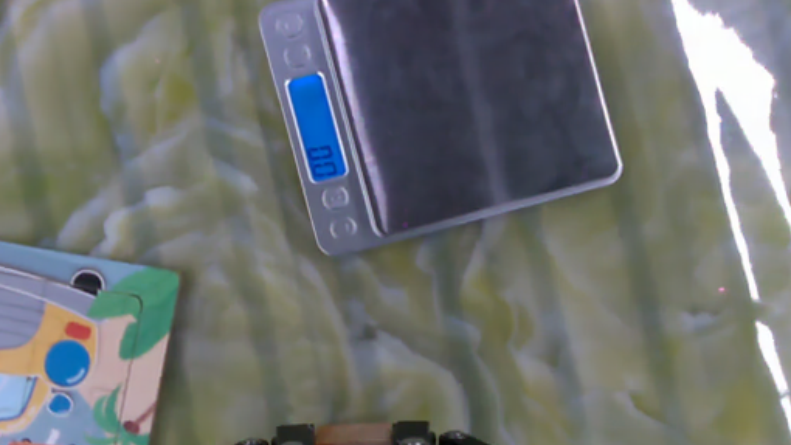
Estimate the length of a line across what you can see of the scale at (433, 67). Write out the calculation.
Real size ~ 12.7 cm
Opposite edges: (289, 134), (591, 54)
Size in the image = sqrt((591 - 289)**2 + (134 - 54)**2) = 312 px
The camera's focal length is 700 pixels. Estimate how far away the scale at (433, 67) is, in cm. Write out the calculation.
Distance from the camera = focal length * real size / size in the image = 700 * 12.7 / 312 = 28.5 cm
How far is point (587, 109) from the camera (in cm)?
28.5
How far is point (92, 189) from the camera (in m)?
0.30
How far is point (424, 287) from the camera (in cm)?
29.8
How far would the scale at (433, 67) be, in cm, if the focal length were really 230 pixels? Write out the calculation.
Distance from the camera = focal length * real size / size in the image = 230 * 12.7 / 312 = 9.4 cm
